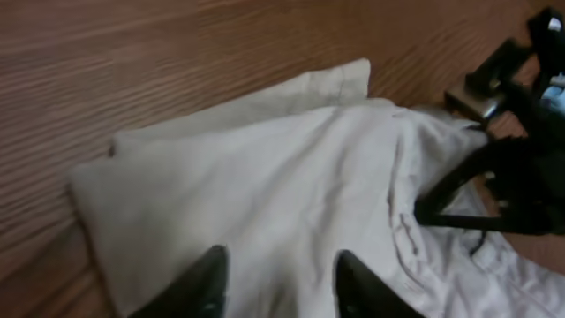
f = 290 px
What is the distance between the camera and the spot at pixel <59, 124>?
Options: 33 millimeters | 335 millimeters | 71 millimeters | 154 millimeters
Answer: 154 millimeters
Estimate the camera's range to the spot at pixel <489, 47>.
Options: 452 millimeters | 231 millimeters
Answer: 452 millimeters
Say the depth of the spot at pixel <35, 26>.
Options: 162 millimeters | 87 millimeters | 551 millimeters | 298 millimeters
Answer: 162 millimeters
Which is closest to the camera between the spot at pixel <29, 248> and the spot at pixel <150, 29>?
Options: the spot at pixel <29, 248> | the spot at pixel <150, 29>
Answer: the spot at pixel <29, 248>
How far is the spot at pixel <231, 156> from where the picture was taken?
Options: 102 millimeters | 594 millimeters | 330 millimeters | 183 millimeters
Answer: 183 millimeters
